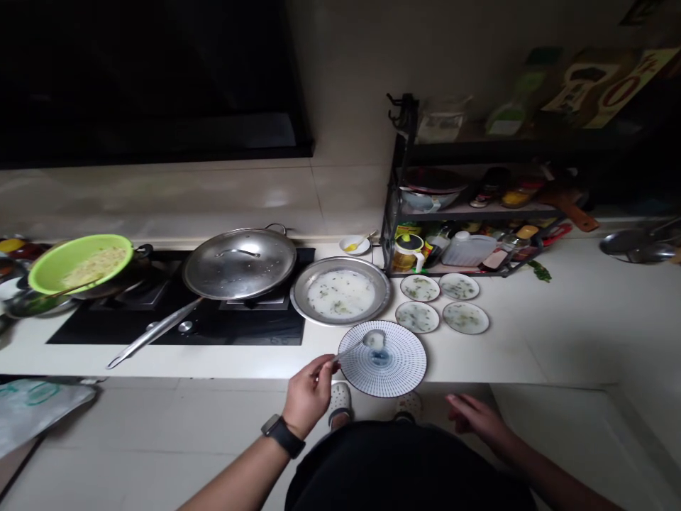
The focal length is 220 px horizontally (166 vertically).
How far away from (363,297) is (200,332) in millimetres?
579

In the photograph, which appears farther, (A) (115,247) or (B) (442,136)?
(A) (115,247)

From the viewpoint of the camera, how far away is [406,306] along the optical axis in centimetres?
62.9

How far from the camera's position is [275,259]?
0.64 m

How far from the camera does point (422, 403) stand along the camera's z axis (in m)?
1.13

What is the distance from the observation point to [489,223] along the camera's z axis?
0.68 metres

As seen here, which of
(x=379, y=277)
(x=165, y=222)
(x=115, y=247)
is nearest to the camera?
(x=379, y=277)

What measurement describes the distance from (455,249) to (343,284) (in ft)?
1.26

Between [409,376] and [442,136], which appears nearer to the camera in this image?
[442,136]

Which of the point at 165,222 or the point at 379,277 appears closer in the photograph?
the point at 379,277

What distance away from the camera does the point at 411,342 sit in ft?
1.77

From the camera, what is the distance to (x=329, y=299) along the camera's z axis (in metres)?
0.70

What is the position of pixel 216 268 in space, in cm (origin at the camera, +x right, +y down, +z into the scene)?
(-34.3, 4.8, 61.1)

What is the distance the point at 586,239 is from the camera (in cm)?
83.0

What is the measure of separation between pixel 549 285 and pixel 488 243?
0.31 meters

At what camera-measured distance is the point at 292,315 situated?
0.69 meters

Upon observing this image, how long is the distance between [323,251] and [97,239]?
29.98 inches

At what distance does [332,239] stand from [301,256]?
0.15 meters

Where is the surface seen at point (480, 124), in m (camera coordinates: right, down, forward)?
(0.280, -0.346, 0.431)

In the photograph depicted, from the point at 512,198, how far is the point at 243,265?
709 millimetres

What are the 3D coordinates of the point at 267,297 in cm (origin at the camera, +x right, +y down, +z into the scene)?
(-24.8, 18.7, 74.0)

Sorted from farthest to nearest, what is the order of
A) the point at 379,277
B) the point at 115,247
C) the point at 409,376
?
the point at 115,247 > the point at 379,277 > the point at 409,376

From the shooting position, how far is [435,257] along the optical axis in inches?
27.51
